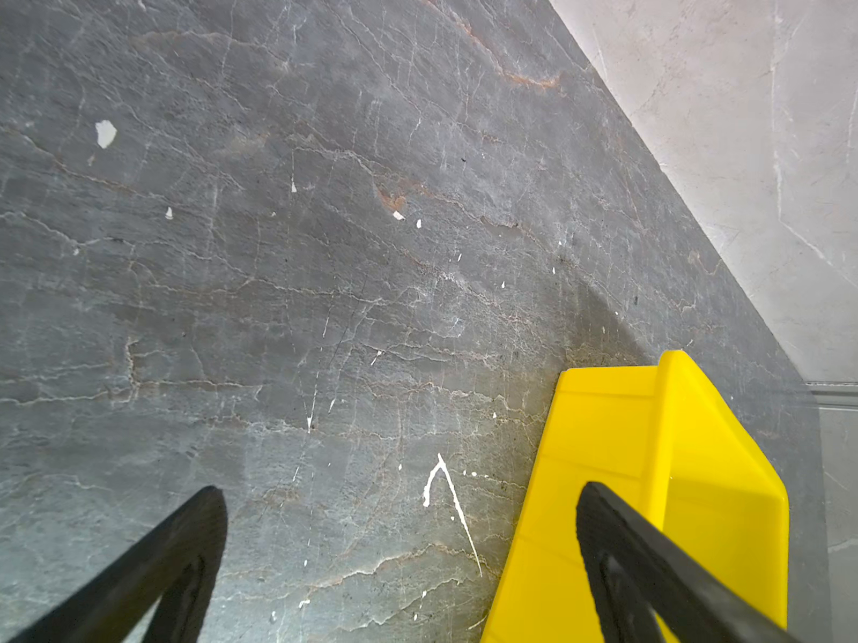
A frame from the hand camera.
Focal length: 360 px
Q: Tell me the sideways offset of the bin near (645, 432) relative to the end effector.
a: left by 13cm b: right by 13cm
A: b
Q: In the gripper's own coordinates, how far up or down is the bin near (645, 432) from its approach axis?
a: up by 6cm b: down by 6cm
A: b
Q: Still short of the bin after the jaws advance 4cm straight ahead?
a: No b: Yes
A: b
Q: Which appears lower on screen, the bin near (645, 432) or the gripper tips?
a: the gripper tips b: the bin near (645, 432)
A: a
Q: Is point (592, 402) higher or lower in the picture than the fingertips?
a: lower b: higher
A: b
